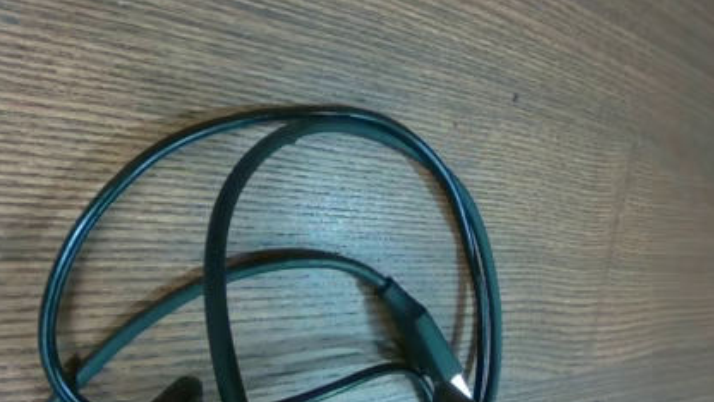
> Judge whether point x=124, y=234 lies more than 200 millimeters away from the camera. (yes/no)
no
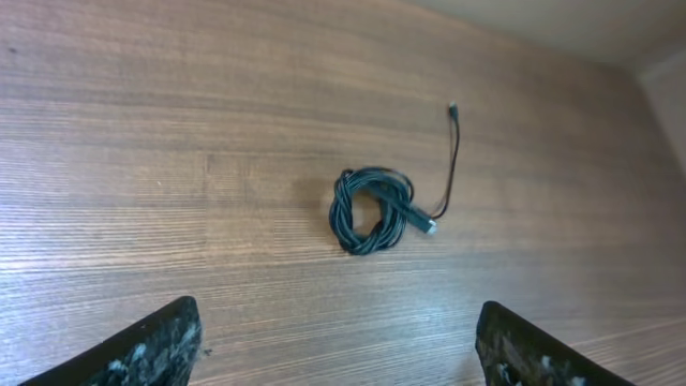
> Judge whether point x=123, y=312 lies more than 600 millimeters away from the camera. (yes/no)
no
